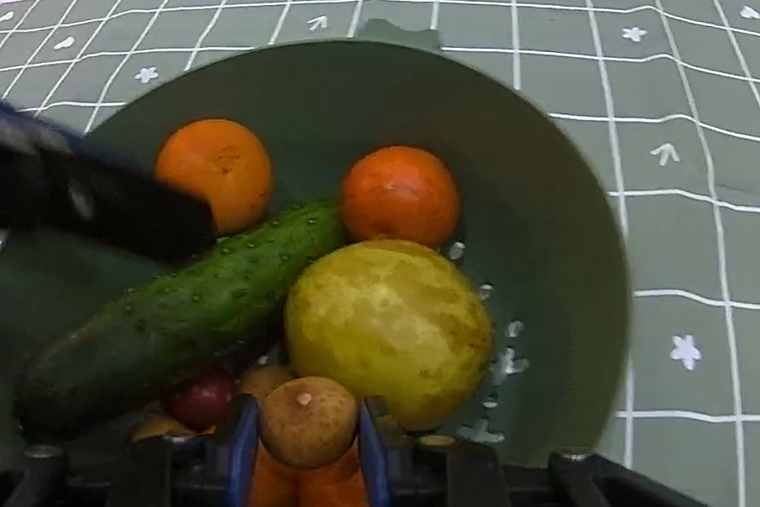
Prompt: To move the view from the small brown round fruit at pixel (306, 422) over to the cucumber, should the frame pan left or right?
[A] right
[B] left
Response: B

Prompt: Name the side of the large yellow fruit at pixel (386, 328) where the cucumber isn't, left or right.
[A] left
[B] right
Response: B

